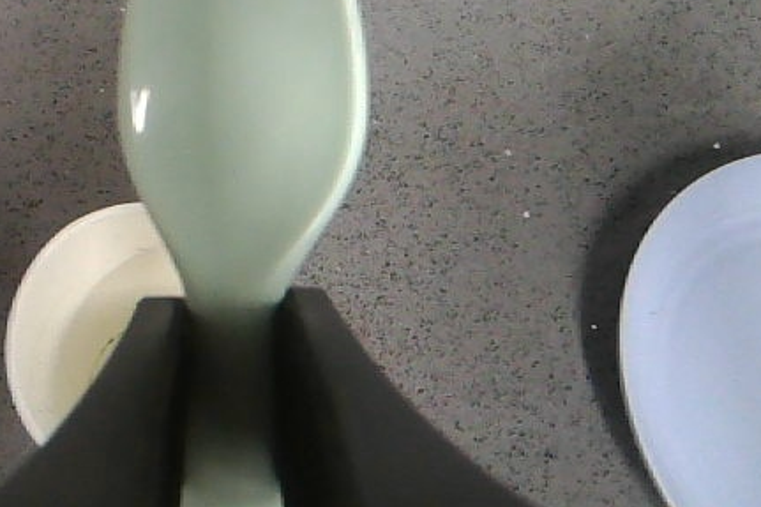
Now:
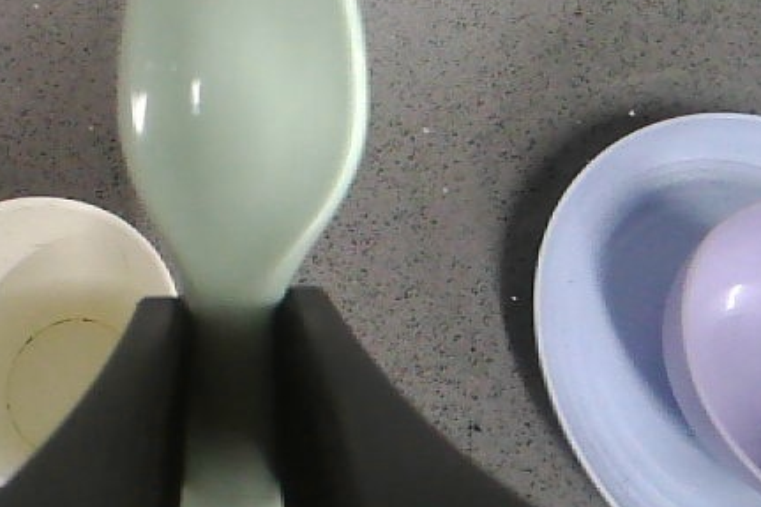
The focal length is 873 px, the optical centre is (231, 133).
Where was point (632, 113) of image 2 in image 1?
[717, 146]
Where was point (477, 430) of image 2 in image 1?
[554, 457]
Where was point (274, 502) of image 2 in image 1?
moved
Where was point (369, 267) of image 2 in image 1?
[449, 288]
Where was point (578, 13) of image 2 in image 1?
[663, 42]
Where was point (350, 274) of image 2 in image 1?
[429, 294]
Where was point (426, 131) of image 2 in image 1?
[508, 153]
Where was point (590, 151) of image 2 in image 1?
[676, 182]
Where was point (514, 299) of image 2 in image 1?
[594, 327]
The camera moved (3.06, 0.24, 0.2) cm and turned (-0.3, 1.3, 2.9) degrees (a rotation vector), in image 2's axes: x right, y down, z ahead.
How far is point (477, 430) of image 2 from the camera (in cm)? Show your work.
In image 1: (554, 457)
Lens distortion: small
Corrected for the turn = (554, 457) rotated by (0.3, -1.3, -2.9) degrees = (547, 433)
Shift in x = 547 - 477 = 70 px
Pixels from centre = 547 - 231 = 316 px
Depth = (focal length · move right - pixels from centre · move ahead) / shift = (873 · 3.06 - 316 · 0.2) / 70 = (2671.38 - 63.2) / 70 = 2608.18 / 70 = 37.3 cm
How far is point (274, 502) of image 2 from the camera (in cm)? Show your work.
In image 1: it moved, so can't triangulate
Depth by eye ≈ 11.3 cm
